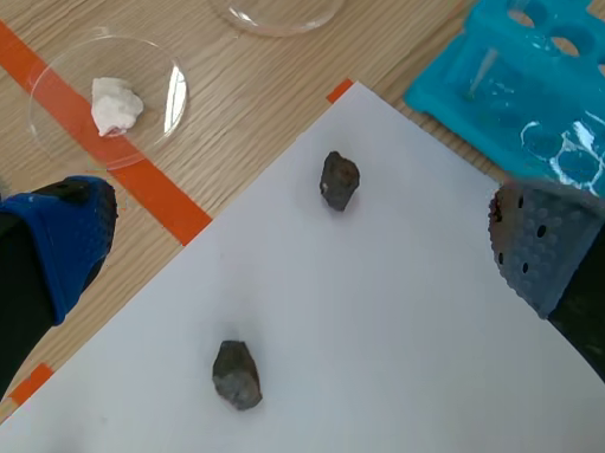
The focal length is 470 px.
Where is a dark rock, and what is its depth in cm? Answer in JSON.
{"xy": [236, 373], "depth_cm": 19.2}
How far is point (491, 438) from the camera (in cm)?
20.1
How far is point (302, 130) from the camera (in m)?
0.261
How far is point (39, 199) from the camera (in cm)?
8.9
